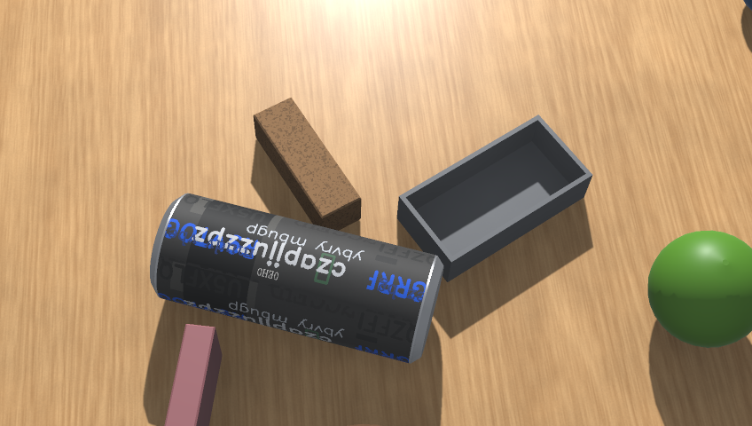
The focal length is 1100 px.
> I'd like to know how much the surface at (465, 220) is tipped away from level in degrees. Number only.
0
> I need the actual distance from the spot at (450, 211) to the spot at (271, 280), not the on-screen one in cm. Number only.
11.8
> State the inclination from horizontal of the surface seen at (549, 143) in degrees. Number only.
90
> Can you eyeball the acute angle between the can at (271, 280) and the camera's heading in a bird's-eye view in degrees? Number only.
78
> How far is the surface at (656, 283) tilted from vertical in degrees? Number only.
15
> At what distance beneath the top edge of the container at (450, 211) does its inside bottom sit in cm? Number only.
2.1
